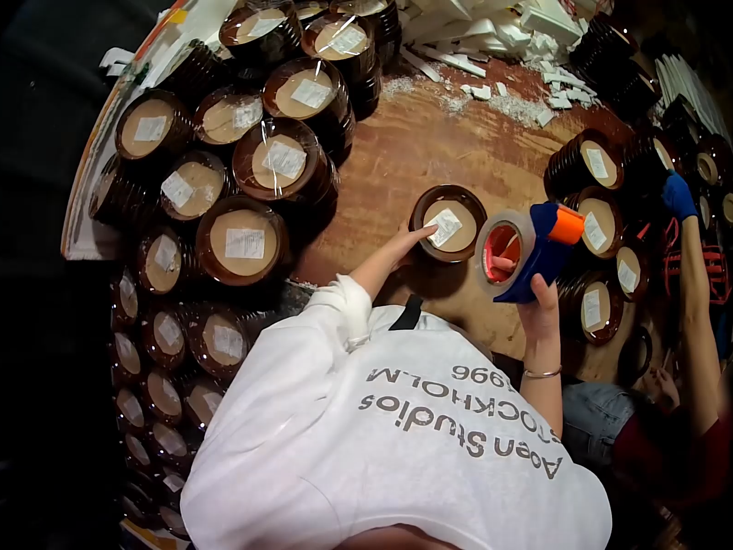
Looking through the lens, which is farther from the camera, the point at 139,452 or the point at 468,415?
the point at 139,452

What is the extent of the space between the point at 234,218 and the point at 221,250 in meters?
0.063

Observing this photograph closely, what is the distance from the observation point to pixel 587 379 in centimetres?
58.6

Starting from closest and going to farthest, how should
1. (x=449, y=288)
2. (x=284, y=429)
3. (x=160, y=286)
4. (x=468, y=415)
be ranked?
(x=284, y=429), (x=468, y=415), (x=160, y=286), (x=449, y=288)

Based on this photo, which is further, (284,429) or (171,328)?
(171,328)

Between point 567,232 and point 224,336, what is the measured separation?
554mm

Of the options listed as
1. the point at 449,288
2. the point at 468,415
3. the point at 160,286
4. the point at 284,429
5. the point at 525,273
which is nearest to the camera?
the point at 284,429

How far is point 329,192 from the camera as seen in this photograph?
53.4 centimetres

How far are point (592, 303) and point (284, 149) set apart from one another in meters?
0.663

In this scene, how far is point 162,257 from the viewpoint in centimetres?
48.1

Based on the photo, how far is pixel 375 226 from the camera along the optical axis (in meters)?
0.632

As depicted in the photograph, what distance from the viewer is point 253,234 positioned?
1.472 ft

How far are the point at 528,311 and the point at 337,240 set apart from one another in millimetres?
435

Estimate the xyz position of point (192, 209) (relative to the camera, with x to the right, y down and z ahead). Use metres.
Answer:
(-0.334, -0.127, 0.456)

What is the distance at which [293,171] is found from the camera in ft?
1.430

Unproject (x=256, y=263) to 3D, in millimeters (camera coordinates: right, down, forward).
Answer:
(-182, -20, 442)

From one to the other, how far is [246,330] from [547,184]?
754mm

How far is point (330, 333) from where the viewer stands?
0.334m

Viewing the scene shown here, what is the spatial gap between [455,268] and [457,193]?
195mm

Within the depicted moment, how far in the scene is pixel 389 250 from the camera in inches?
17.83

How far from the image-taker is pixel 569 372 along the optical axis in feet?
1.936

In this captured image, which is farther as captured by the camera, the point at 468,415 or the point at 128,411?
the point at 128,411

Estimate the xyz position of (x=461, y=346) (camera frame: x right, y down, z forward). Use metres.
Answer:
(0.114, 0.085, 0.317)
